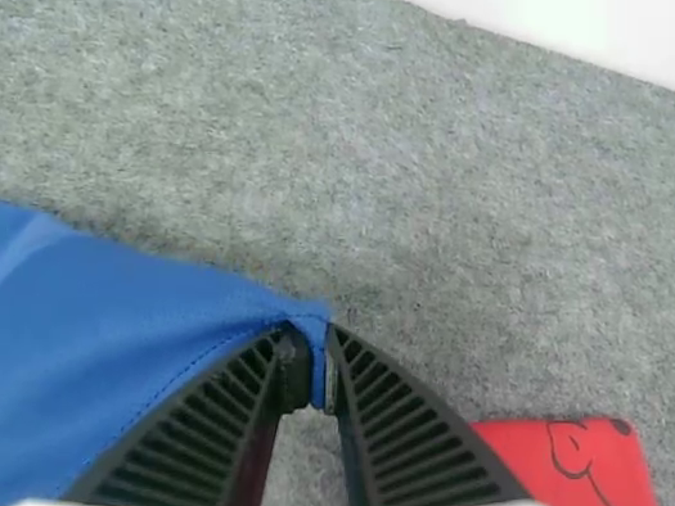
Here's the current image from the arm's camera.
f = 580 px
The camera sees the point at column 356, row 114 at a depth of 315 millimeters.
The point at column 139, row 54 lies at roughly 294 millimeters from the camera.
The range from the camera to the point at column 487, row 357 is 281 millimeters.
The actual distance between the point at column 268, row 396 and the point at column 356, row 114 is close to 229 millimeters.
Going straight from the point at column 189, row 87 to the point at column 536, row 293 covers 208 millimeters.
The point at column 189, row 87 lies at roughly 294 millimeters from the camera.
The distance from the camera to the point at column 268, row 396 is 112 millimeters.
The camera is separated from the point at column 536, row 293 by 303 millimeters.
